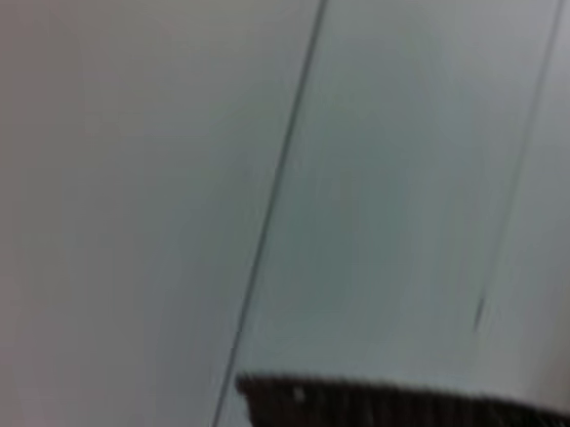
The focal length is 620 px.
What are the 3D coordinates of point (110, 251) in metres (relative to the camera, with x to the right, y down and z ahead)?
(-0.112, 0.024, 0.399)

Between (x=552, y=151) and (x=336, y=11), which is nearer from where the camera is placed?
(x=336, y=11)

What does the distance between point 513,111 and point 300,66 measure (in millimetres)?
301

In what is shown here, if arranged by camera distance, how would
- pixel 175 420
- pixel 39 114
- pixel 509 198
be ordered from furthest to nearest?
pixel 509 198, pixel 175 420, pixel 39 114

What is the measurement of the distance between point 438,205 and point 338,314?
0.152 m

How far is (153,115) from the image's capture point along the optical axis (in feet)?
1.282

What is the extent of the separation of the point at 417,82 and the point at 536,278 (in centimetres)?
38.6

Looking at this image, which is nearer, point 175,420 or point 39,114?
point 39,114

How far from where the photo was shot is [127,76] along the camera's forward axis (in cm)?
37.2

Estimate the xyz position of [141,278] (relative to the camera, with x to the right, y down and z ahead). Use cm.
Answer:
(-9.7, 4.4, 42.1)

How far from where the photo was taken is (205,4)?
1.288ft

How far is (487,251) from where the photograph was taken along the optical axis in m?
0.708

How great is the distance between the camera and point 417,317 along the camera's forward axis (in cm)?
65.4

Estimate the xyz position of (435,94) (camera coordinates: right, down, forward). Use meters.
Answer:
(0.134, -0.106, 0.565)

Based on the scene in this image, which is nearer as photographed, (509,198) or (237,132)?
(237,132)

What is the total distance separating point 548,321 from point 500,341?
12.0cm

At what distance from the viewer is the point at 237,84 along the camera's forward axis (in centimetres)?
42.6

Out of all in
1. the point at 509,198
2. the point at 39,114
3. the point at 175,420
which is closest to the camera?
the point at 39,114

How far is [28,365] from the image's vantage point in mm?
384

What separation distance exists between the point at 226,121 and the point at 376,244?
21.3 cm

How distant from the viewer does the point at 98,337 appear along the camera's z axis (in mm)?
411

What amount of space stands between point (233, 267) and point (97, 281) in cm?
10.9

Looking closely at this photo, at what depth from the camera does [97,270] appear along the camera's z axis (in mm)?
397
